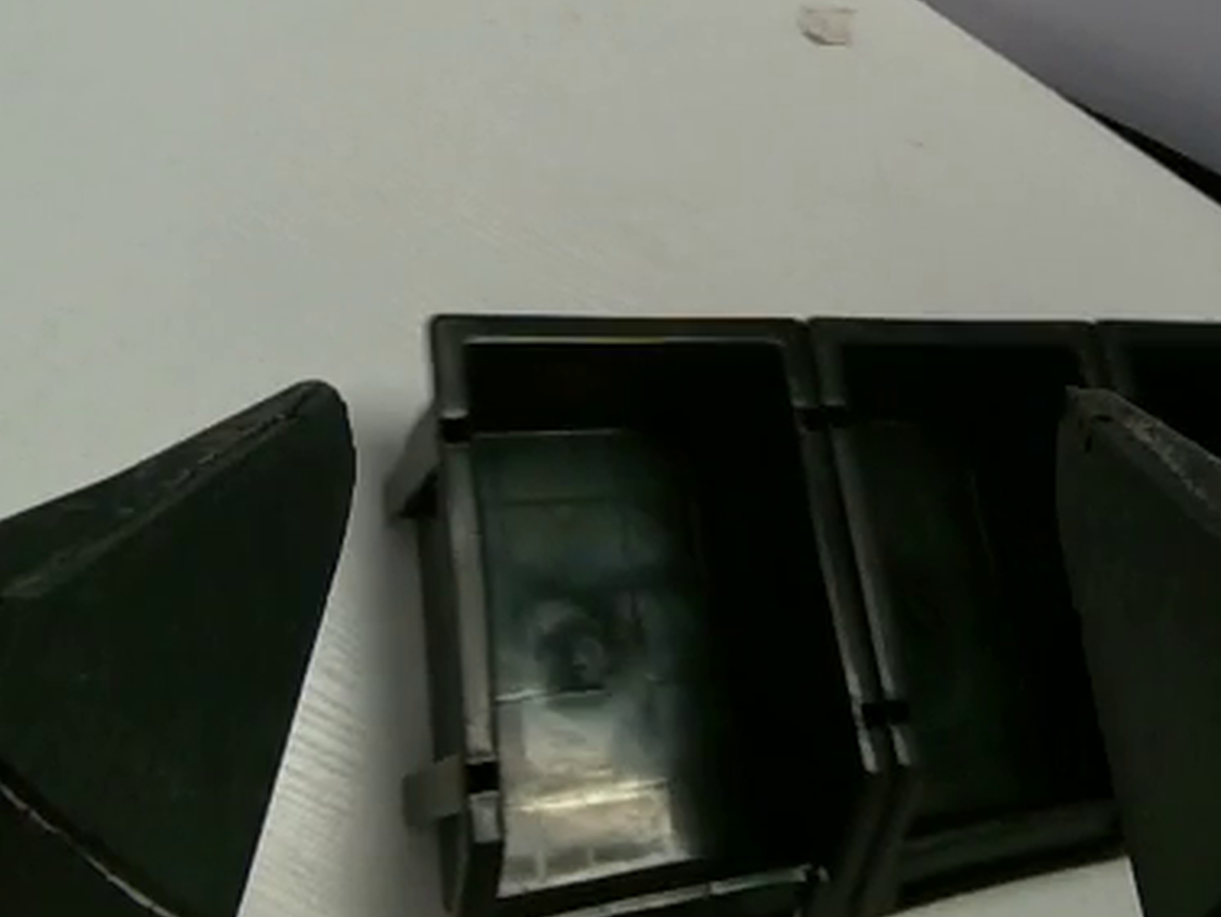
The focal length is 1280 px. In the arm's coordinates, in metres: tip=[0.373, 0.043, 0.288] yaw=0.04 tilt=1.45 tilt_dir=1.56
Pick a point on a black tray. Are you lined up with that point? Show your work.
Black tray: at (655, 785)
Spot straight below the gripper: (298, 784)
Error right in the image: about 0.108 m
Error up in the image: about 0.009 m
Image right, in the arm's axes = (cos(yaw), sin(yaw)) = (cos(0.04), sin(0.04)) = (0.999, 0.040)
Image up, in the arm's axes = (-sin(yaw), cos(yaw)) = (-0.040, 0.999)
Move = error right * image right + error up * image up = 0.108 * (0.999, 0.040) + 0.009 * (-0.040, 0.999) = (0.108, 0.013) m
Target = tip + move = (0.373, 0.043) + (0.108, 0.013) = (0.481, 0.056) m
Length of the move = sqrt(0.108^2 + 0.013^2) = 0.109 m
Lined up (within 0.02 m)? 0.109 >= 0.02, so no
